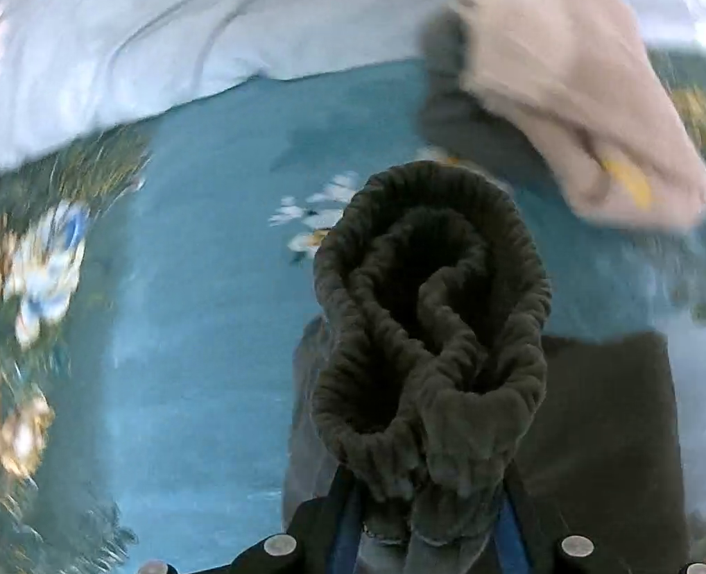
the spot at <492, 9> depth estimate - 310 mm
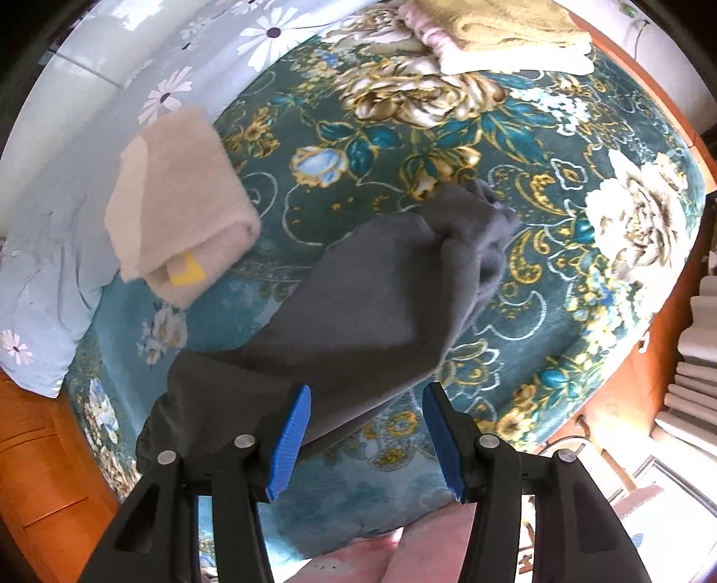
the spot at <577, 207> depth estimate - 270 mm
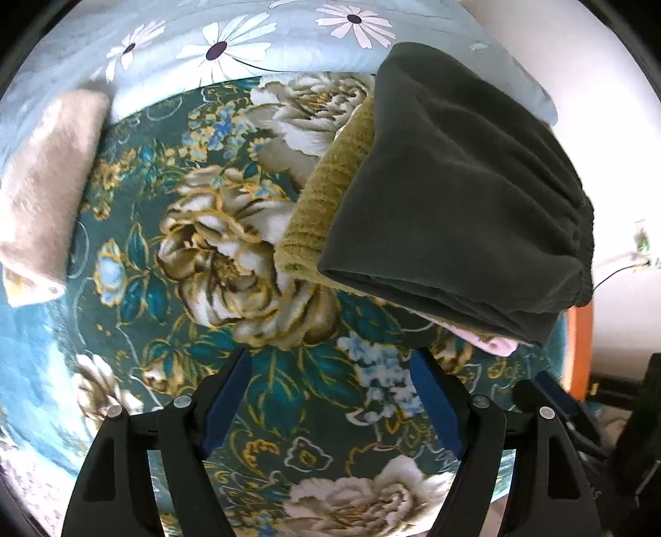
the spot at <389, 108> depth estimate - 123 mm
